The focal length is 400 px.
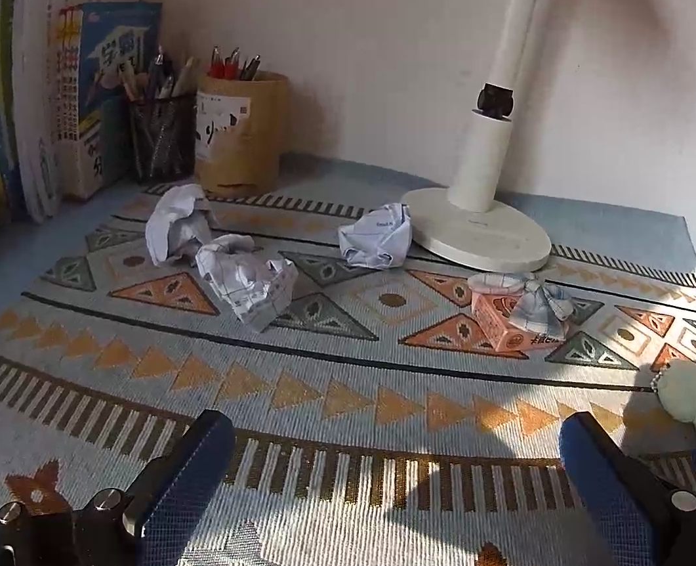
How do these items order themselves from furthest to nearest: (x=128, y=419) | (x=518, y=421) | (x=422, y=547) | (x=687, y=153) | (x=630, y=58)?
(x=687, y=153) → (x=630, y=58) → (x=518, y=421) → (x=128, y=419) → (x=422, y=547)

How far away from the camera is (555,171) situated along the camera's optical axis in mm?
433

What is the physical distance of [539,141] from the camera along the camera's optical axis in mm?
418

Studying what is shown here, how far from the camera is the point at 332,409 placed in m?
0.19

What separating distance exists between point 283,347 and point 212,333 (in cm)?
4.4

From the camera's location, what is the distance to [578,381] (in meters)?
0.23

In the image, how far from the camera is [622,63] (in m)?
0.34

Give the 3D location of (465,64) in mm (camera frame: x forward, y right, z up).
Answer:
(386, 123, 243)

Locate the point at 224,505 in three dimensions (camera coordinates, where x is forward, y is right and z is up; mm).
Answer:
(143, -53, -90)

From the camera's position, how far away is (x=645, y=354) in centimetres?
25.5

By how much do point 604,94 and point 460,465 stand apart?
446mm

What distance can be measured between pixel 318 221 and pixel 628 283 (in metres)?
0.33

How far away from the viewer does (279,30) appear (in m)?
0.39

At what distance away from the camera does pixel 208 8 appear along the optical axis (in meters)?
0.38

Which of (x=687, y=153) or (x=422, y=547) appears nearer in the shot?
(x=422, y=547)

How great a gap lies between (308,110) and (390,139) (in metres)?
0.10

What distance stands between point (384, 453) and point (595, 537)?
113 mm

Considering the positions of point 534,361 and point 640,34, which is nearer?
point 534,361

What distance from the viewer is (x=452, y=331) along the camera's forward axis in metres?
0.26

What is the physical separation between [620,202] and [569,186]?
0.269ft

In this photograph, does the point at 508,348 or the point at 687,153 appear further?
the point at 687,153

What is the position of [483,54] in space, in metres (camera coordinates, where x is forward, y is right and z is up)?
(0.375, 0.142, 0.255)

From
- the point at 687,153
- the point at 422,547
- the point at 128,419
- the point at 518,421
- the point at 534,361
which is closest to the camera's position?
the point at 422,547
